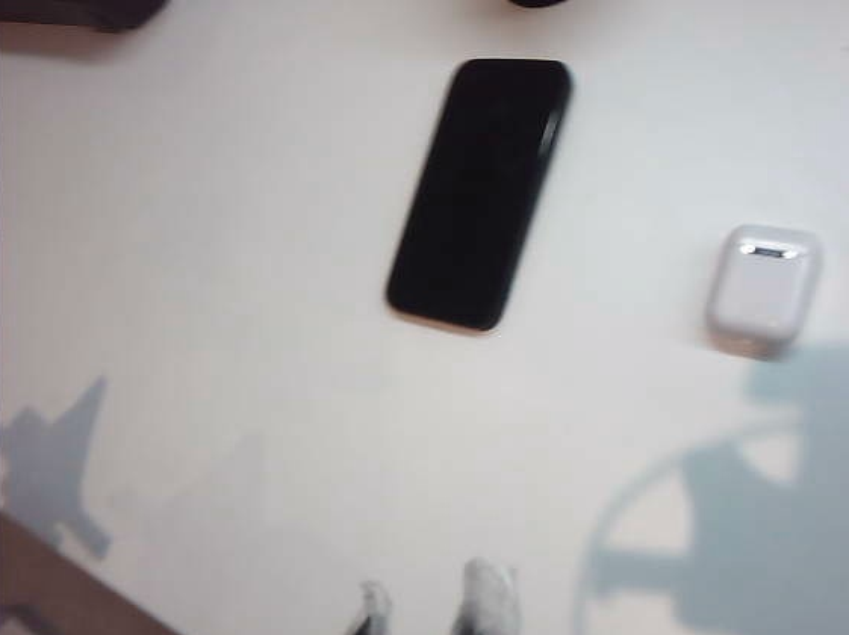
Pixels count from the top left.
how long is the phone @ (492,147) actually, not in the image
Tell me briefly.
I make the phone @ (492,147) about 6.6 inches.
